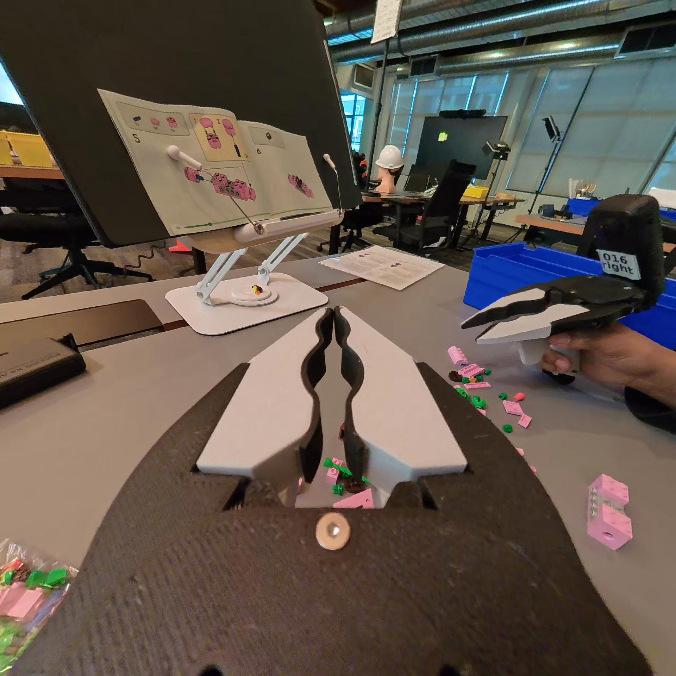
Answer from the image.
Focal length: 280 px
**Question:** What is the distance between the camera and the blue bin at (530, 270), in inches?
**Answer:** 17.4 inches

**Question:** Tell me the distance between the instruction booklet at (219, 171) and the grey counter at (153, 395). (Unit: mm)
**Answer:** 223 millimeters

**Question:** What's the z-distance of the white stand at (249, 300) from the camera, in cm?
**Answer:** 44.4 centimeters

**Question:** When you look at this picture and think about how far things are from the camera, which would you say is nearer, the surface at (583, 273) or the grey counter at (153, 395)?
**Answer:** the grey counter at (153, 395)

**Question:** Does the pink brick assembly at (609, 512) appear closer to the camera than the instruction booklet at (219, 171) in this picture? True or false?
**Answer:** true

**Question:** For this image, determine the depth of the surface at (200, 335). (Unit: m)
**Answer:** 0.368 meters

